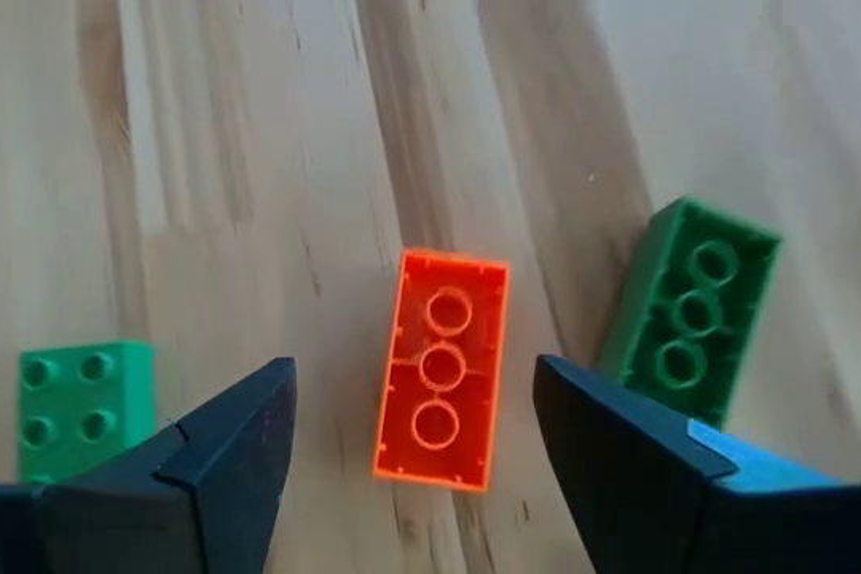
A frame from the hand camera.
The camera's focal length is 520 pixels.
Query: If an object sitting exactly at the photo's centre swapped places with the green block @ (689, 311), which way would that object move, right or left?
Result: right
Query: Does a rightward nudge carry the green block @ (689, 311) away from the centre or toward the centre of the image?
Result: away from the centre
